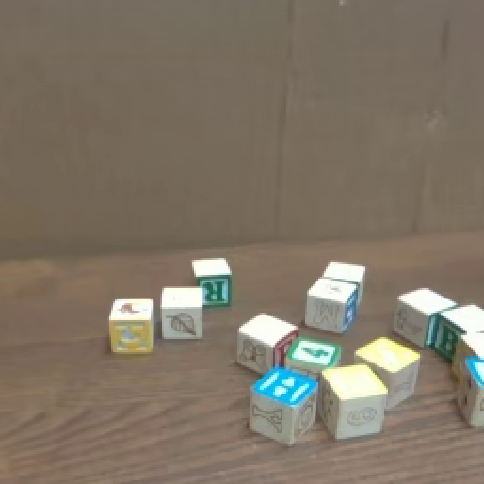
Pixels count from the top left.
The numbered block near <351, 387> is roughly 36 mm across.
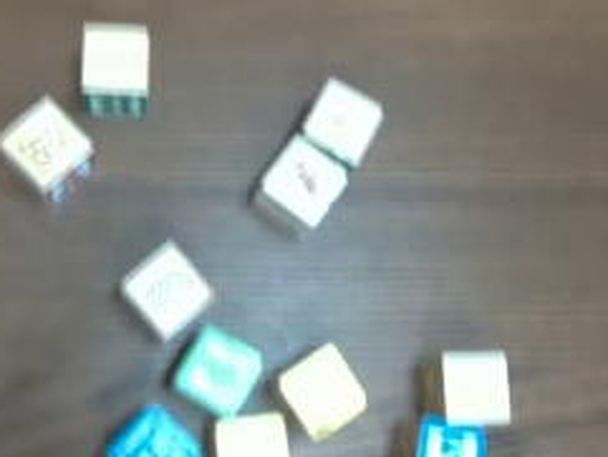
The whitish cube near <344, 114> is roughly 32 mm across.
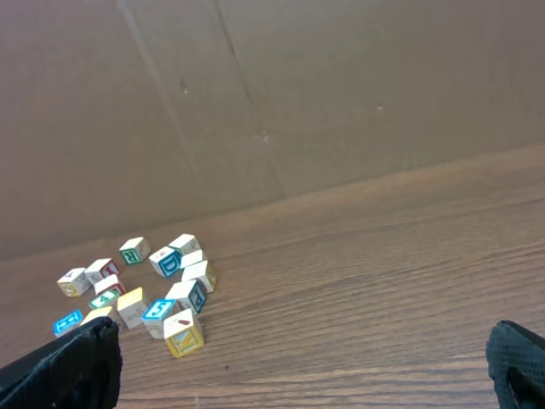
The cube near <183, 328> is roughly 35 mm across.
